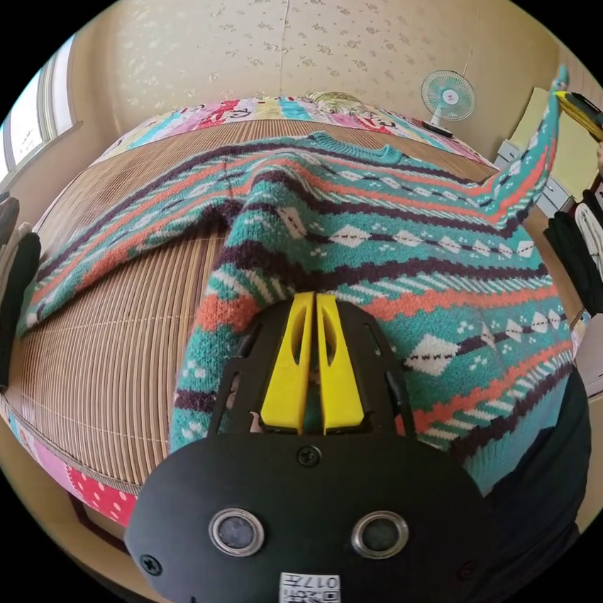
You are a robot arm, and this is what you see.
**Question:** Checking: how far is the spot at pixel [365, 190] from my camera right now, in m? Format: JSON
**Answer:** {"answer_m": 0.273}

**Question:** What is the distance between the camera and the spot at pixel [167, 359], in m? Format: JSON
**Answer:** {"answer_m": 0.152}

**Question:** How far is the spot at pixel [284, 422] from me, looking through this camera, in m? Format: JSON
**Answer:** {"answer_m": 0.062}

**Question:** Estimate the distance from the camera to the spot at pixel [458, 432]. Report lengths in m. Format: JSON
**Answer:** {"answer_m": 0.112}

